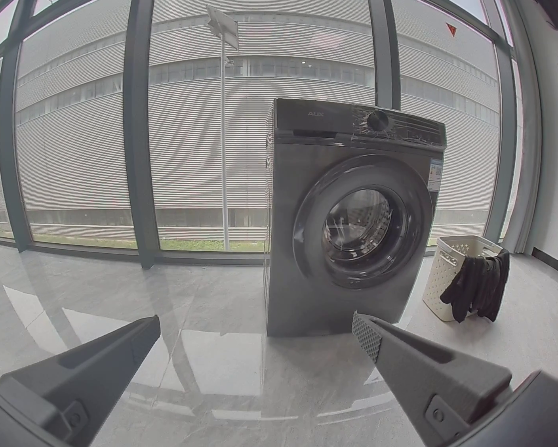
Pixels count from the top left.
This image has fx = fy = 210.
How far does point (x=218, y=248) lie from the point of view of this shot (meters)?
1.309
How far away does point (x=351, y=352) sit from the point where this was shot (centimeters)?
70.7
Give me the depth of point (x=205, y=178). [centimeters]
115.2
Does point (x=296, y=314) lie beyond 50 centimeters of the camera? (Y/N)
Y
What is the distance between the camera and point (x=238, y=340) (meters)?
0.737
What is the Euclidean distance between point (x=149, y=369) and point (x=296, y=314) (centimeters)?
56.1
